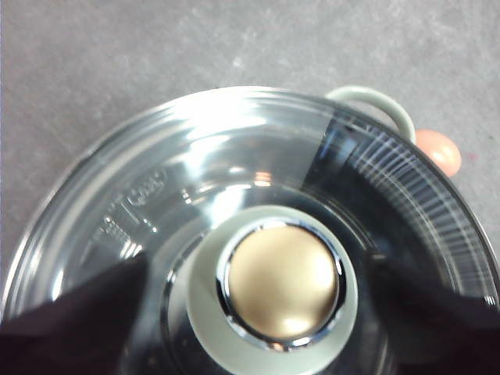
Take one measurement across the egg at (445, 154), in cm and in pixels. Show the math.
Real size ≈ 5.1 cm
Endpoints: (420, 129), (459, 168)
Size in pixels = √((459 − 420)² + (168 − 129)²) = 55 px
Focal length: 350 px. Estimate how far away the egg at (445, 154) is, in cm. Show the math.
Depth = focal length × real size / size in pixels = 350 × 5.1 / 55 = 32.5 cm
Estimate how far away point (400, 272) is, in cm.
10.8
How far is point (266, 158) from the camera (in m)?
0.236
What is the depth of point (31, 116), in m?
0.354
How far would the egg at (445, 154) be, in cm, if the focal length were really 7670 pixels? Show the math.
Depth = focal length × real size / size in pixels = 7670 × 5.1 / 55 = 711.2 cm
